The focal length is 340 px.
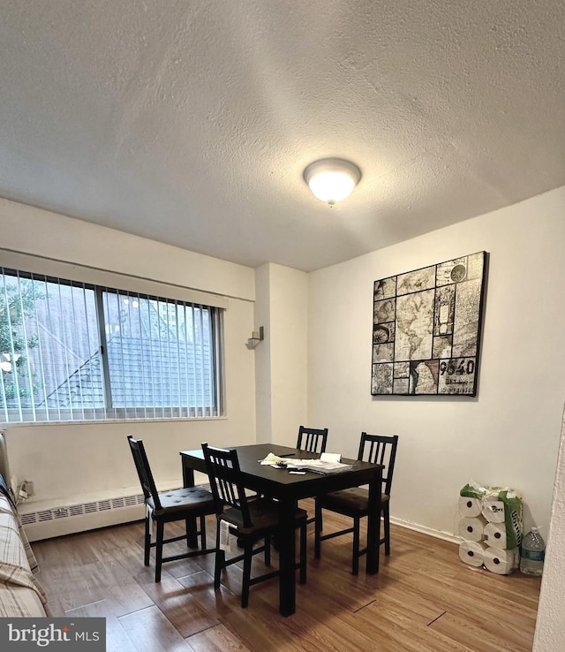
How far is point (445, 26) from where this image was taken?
123cm

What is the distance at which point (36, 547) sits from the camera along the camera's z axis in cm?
249

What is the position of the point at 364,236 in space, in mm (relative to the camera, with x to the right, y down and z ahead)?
(754, -827, 3123)

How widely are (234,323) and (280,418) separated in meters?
1.21

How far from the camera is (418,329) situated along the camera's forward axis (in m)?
2.98

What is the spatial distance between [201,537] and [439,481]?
1938mm

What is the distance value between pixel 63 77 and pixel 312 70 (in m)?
1.07

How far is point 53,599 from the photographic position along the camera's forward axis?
1.89m

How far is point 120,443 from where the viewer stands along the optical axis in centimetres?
307

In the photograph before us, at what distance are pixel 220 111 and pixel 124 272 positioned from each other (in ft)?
6.39

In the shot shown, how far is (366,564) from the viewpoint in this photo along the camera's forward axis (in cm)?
223

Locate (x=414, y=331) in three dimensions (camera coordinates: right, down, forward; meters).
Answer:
(1.17, 0.05, 3.01)

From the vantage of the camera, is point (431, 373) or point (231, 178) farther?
point (431, 373)

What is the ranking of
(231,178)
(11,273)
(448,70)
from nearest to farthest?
(448,70)
(231,178)
(11,273)

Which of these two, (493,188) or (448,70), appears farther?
(493,188)

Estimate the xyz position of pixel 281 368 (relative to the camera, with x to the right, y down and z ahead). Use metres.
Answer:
(-0.02, 0.49, 3.90)

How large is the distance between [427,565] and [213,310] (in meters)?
2.99

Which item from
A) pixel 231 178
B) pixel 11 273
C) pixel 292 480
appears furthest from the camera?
pixel 11 273

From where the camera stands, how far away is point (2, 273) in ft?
8.68

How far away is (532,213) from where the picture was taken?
2.39m

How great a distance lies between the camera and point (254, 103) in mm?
1598

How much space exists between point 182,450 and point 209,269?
6.28 feet

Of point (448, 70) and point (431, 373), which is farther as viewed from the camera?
point (431, 373)
